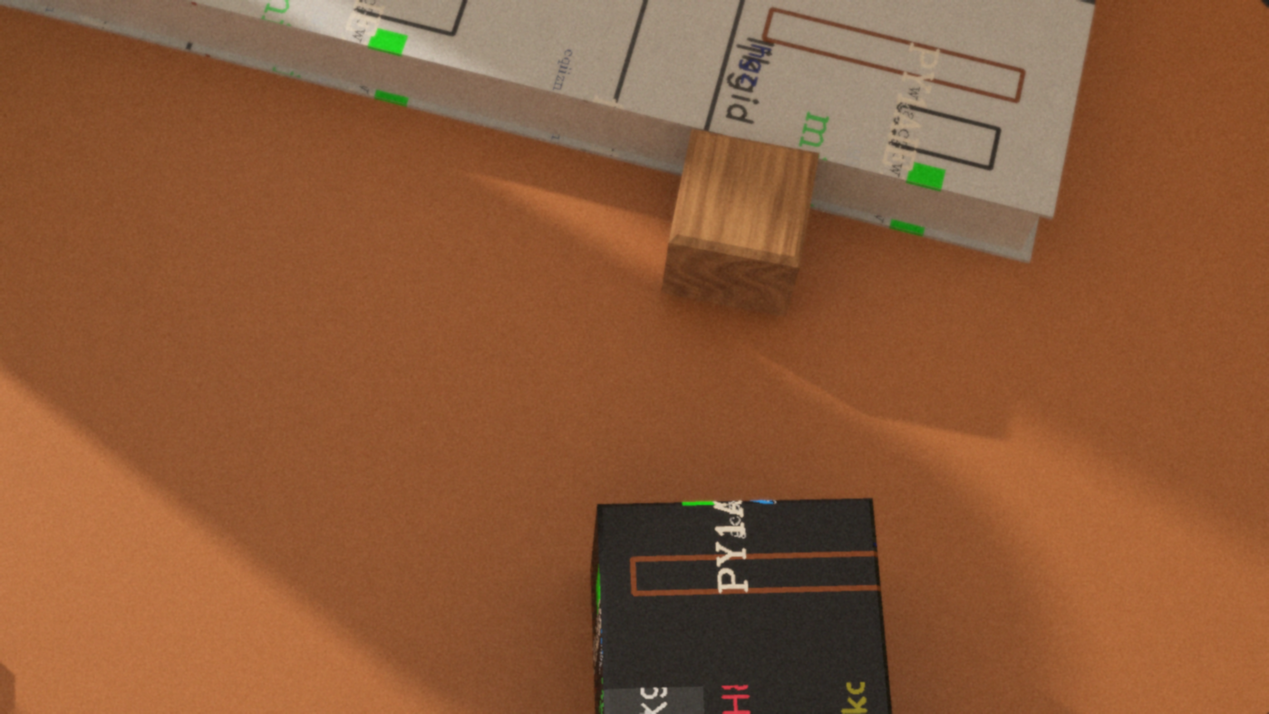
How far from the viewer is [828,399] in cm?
36.4

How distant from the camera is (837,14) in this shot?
0.37m

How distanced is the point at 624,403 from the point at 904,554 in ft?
0.18

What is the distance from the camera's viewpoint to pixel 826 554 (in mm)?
315

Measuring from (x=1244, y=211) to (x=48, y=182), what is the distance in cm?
22.0

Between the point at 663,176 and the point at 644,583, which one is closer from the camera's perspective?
the point at 644,583

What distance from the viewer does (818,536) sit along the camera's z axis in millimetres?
316

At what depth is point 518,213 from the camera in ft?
1.23

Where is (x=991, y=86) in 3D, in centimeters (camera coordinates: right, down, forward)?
(6.4, -4.9, 36.9)

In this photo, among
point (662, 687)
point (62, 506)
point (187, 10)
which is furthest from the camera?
point (187, 10)

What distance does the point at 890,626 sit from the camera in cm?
34.8

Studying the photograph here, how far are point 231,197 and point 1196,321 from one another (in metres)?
0.18

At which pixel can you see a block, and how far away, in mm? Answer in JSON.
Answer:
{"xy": [740, 222], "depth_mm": 351}

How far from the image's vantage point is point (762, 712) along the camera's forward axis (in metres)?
0.30

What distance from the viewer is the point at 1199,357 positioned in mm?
371

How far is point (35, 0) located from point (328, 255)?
77 mm

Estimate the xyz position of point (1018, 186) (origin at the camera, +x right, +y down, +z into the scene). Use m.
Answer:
(0.068, -0.030, 0.361)

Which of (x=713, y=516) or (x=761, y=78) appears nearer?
(x=713, y=516)
